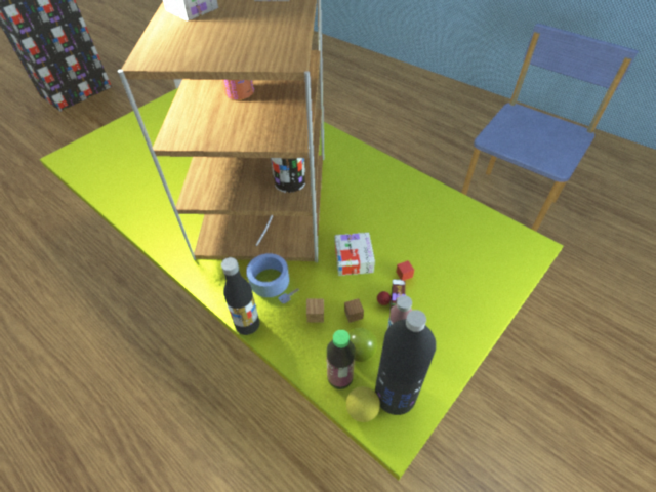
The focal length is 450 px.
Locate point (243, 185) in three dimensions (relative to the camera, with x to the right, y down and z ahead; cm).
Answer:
(-20.3, -14.6, 108.0)

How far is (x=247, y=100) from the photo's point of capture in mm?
1006

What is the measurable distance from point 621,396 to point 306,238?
1485 mm

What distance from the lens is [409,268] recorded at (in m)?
1.11

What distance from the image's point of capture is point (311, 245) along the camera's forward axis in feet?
3.87

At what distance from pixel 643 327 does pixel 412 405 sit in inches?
63.77

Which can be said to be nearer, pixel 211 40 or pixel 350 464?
pixel 211 40

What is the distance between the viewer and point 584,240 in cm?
228.9

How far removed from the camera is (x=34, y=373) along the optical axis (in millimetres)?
1866

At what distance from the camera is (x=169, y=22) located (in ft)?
2.89

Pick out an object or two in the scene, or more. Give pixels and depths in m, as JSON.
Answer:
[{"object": "block", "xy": [354, 310], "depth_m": 1.030}, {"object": "ball", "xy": [363, 343], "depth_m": 0.938}]

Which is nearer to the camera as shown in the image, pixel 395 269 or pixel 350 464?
pixel 395 269

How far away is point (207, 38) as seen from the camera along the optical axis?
0.84m

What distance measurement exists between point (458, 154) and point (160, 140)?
2163mm

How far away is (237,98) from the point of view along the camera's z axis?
3.278 ft

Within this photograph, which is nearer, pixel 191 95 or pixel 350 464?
pixel 191 95

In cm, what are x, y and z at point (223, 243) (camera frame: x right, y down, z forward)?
(-27.4, -0.7, 118.6)

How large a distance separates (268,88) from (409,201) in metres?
0.51
